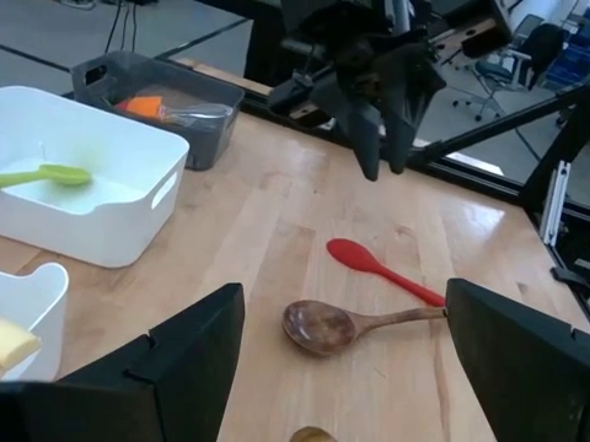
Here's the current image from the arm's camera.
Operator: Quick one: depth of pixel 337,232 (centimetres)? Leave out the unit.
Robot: 50.0
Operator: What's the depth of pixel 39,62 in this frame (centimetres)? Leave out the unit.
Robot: 271.8
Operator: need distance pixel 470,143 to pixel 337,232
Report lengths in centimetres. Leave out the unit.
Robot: 34.0
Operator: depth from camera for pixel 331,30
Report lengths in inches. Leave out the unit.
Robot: 11.0
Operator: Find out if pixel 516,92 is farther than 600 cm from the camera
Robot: Nope.
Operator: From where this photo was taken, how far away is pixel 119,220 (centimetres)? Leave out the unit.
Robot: 32.4
